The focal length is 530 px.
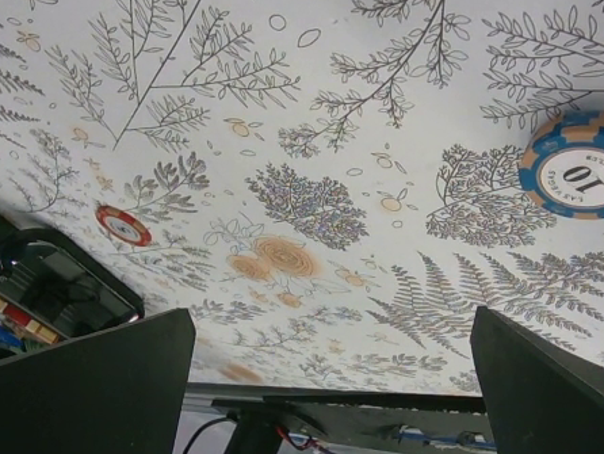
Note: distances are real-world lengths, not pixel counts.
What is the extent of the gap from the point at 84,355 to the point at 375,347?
29.2 cm

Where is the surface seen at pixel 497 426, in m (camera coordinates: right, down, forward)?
(0.047, 0.047, 0.121)

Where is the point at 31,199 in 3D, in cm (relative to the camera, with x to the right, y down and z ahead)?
(-19.4, -1.9, 39.6)

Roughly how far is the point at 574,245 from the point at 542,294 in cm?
4.2

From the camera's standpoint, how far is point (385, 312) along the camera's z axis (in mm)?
319

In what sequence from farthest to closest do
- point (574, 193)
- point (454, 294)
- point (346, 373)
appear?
point (346, 373) > point (454, 294) > point (574, 193)

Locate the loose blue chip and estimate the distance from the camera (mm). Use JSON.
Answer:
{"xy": [587, 166], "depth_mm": 160}

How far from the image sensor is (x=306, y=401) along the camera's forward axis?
557 millimetres

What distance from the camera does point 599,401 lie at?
78 millimetres

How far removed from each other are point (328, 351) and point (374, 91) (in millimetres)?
269

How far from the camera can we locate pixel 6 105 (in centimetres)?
29.8

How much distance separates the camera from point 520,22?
14.4cm

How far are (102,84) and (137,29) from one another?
0.047 m

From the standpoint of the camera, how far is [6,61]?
26.4 centimetres

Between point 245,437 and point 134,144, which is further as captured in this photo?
point 245,437

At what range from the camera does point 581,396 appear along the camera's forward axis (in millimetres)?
83

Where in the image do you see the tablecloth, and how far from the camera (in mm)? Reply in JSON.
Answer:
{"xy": [354, 12], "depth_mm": 165}

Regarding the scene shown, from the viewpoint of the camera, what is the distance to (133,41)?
0.709 ft

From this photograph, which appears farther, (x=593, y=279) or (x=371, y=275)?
(x=371, y=275)
